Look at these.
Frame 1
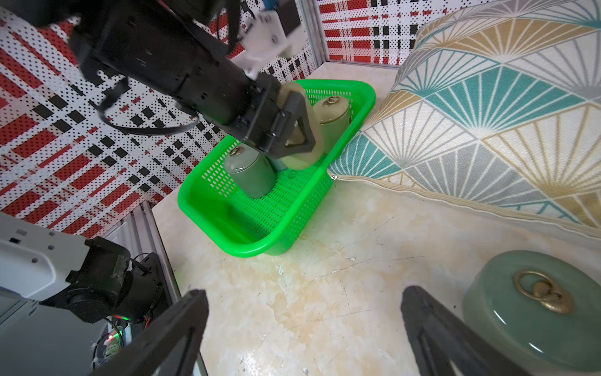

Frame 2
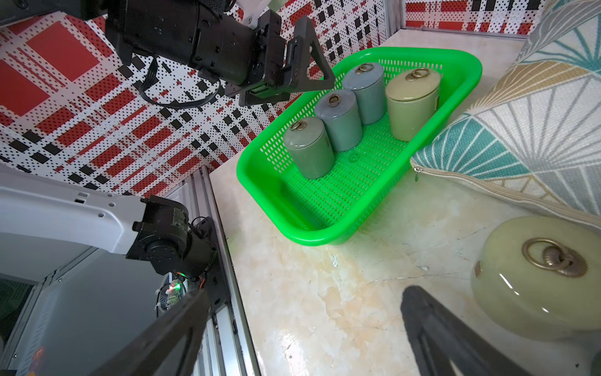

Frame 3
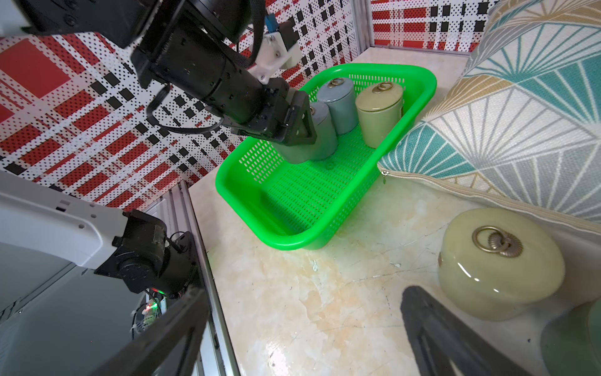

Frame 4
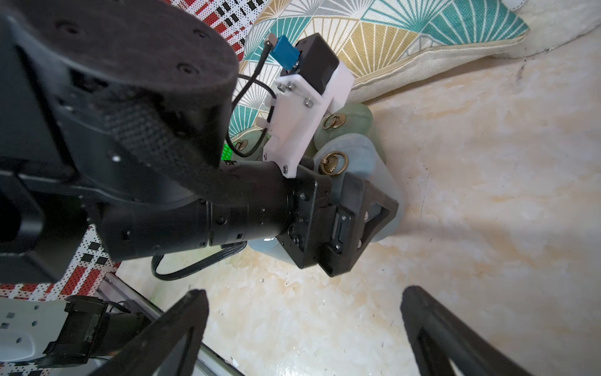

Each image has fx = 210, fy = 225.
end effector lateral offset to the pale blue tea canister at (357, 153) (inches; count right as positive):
1.9
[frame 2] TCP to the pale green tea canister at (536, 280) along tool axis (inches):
2.0
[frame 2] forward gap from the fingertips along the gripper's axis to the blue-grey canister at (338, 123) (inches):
12.9
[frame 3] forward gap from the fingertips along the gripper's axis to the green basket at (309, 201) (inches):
11.2
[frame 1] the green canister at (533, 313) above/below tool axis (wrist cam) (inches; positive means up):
-2.6
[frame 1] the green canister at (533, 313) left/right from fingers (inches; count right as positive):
7.0
